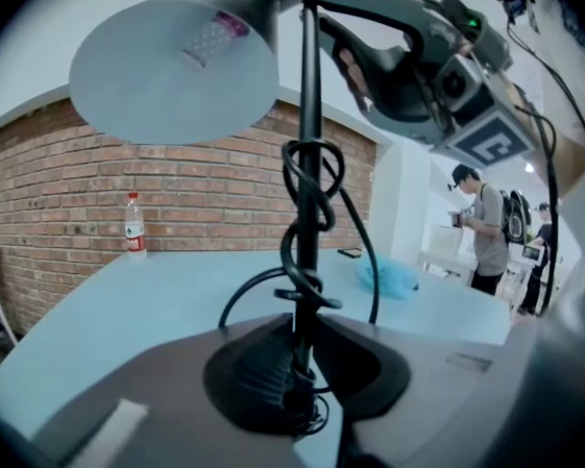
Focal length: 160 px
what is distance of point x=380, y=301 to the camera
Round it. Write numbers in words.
Thirty-five centimetres.

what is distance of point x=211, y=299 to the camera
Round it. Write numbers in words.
Thirty-one centimetres.

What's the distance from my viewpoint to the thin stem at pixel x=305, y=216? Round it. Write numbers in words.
Nine centimetres.

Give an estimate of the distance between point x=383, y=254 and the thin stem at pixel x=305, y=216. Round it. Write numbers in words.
Ninety-three centimetres.

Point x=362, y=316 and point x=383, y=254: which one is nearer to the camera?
Point x=362, y=316.

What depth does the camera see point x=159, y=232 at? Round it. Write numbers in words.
Fifty-one centimetres.

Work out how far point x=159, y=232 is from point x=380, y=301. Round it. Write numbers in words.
Seventy-eight centimetres.

